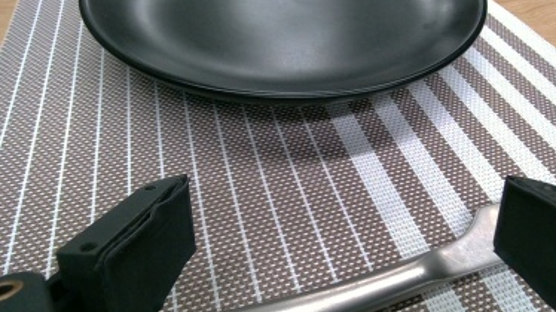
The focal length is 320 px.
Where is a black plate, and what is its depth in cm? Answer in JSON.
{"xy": [241, 46], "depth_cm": 16.9}
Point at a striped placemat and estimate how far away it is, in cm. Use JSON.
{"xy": [338, 187], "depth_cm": 12.9}
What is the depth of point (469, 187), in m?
0.131
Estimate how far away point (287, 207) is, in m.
0.123
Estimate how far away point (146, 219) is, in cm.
7.0
